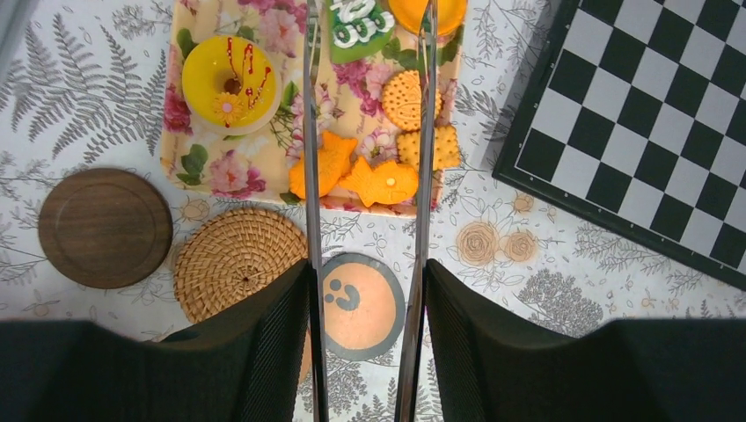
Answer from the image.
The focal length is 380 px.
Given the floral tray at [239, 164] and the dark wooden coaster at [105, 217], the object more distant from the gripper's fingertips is the dark wooden coaster.
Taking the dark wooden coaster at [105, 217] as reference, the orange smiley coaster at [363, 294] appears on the right side in the photo.
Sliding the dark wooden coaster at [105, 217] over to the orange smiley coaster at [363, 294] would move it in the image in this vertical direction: down.
